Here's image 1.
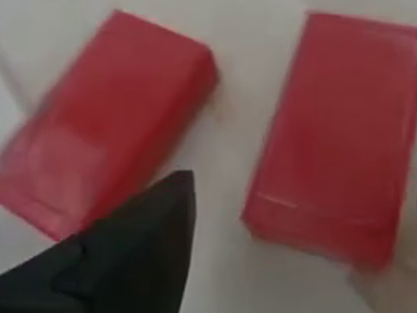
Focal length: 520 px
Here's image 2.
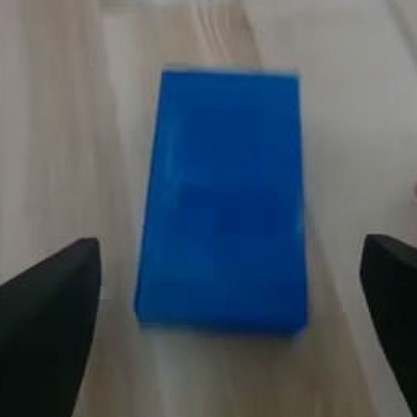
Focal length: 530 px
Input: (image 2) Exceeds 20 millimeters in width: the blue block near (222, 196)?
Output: Yep.
